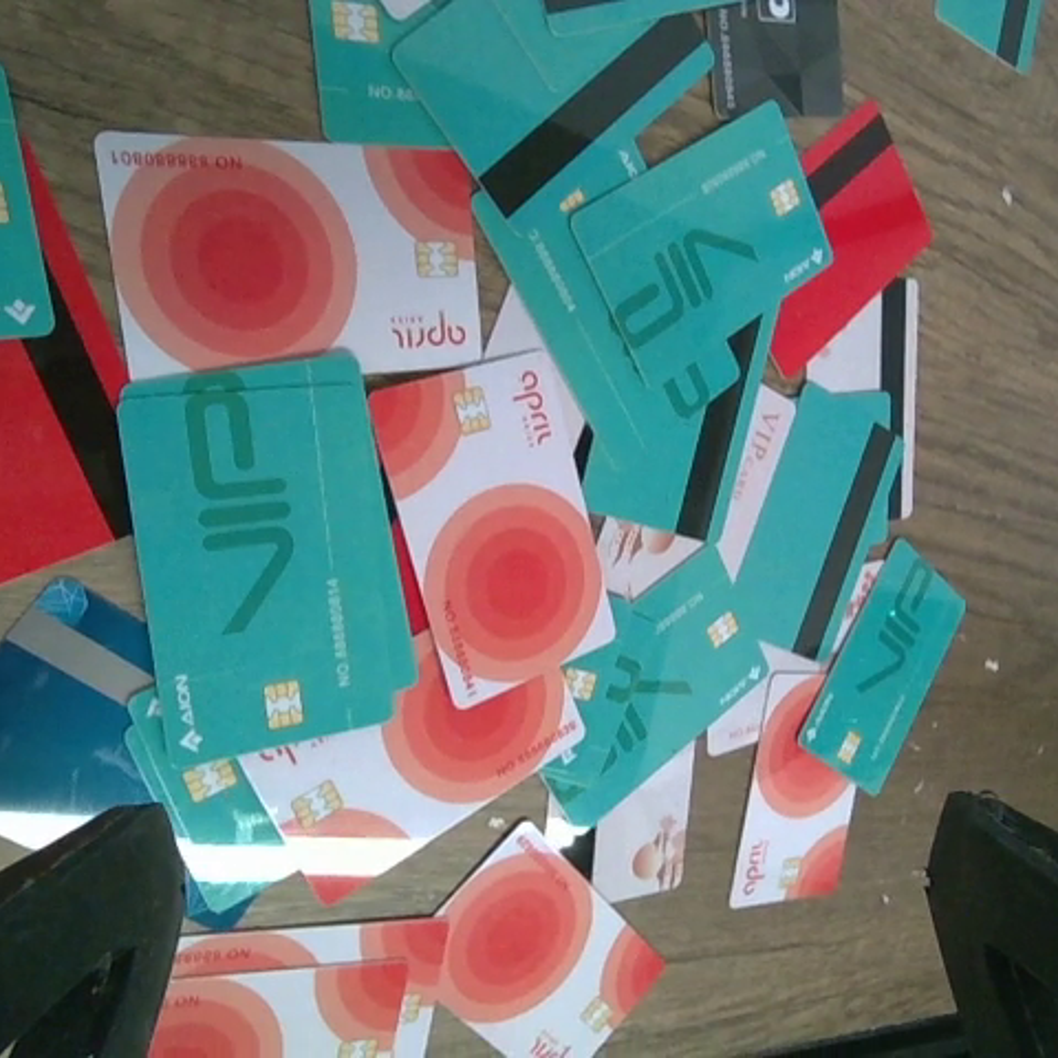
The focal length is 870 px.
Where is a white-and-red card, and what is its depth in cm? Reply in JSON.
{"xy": [477, 446], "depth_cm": 22.9}
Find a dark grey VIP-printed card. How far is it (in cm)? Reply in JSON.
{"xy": [774, 45], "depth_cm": 26.1}
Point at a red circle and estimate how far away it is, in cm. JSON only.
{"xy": [521, 915], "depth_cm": 25.9}
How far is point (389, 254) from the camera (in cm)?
21.3
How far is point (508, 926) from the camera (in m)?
0.26
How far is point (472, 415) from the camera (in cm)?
22.7
